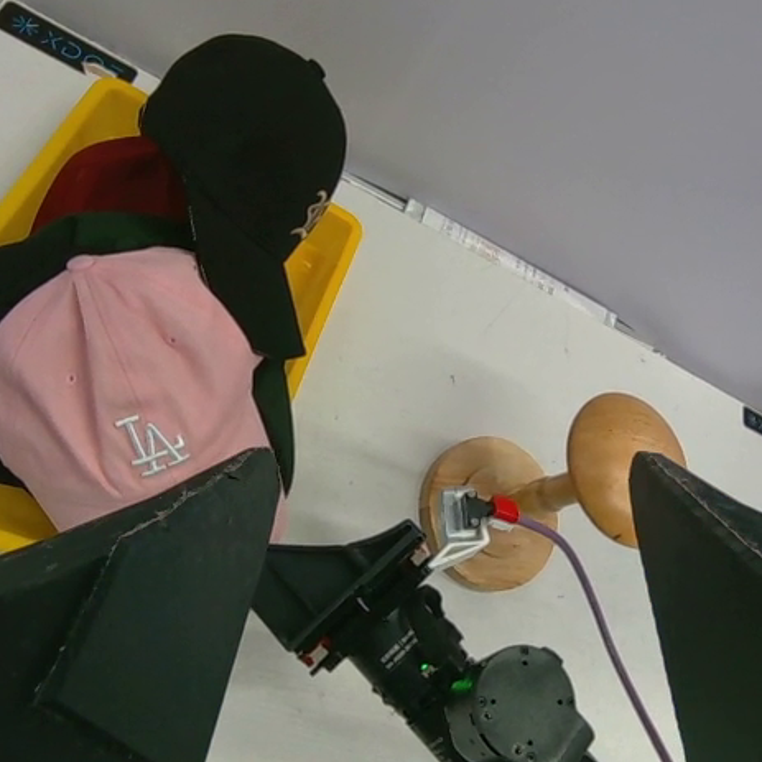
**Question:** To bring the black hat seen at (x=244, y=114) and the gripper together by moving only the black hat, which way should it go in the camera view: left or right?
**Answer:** right

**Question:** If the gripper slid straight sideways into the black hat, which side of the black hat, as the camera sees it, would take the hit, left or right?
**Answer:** right

